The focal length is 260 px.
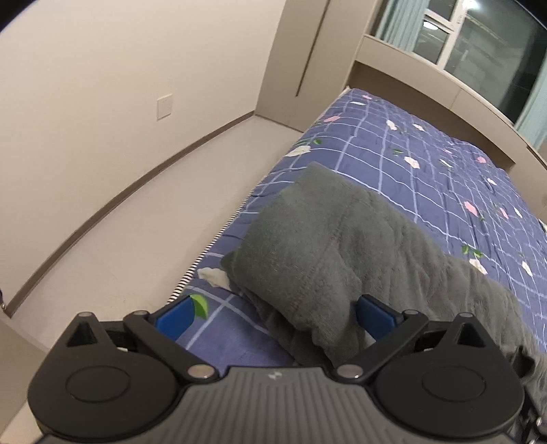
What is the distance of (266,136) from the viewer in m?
1.492

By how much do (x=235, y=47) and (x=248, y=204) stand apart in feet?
3.880

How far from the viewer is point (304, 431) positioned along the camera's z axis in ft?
0.132

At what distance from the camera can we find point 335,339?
0.441 ft

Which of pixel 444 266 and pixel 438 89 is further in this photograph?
pixel 438 89

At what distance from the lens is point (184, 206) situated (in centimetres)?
93.9

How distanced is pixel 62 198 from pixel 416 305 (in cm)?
87.8

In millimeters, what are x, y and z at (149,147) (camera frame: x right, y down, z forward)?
(-513, -363, 882)

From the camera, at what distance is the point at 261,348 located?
0.485 feet

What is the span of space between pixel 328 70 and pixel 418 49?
980 millimetres

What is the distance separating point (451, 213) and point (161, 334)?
44.0 centimetres

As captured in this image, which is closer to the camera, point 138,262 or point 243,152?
point 138,262

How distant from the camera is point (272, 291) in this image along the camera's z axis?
151 mm

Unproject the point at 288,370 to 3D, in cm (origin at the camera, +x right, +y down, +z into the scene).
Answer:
(0.3, 3.5, 6.0)

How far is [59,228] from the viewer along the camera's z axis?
592 millimetres

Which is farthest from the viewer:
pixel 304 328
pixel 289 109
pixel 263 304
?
pixel 289 109

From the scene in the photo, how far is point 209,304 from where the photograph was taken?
0.569 feet
